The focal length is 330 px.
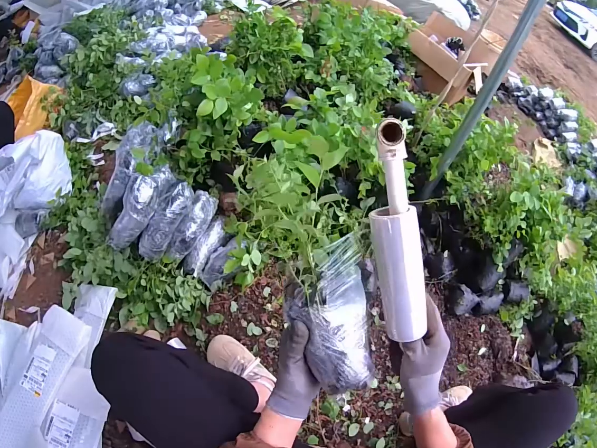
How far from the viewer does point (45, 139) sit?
0.761 meters

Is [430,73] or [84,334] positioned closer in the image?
[84,334]

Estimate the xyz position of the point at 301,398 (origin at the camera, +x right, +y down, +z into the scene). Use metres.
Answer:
(0.003, 0.220, 0.370)

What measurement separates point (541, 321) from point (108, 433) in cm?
142.1

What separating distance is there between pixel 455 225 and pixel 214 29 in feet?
4.934

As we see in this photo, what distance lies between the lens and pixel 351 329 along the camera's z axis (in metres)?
0.356

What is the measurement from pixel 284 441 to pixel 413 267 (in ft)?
0.912

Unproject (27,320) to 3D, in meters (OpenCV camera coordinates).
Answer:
(-0.800, 0.242, 0.671)

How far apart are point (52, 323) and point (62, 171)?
0.539m

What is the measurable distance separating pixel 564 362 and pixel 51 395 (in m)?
1.485

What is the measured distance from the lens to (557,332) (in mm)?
848

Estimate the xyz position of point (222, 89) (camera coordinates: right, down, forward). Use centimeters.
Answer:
(-16.5, -29.6, 65.5)

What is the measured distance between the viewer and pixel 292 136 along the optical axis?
64.3 cm

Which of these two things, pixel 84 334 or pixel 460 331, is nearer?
pixel 84 334

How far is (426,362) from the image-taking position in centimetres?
33.9

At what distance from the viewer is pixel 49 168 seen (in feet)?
2.641

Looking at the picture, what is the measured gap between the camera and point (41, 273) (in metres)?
0.742

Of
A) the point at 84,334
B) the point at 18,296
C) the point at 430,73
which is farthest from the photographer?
the point at 430,73

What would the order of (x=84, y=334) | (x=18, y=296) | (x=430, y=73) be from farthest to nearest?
(x=430, y=73), (x=18, y=296), (x=84, y=334)

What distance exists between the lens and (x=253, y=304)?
799 millimetres

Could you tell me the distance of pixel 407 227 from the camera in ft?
1.066

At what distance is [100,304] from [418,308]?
28.30 inches
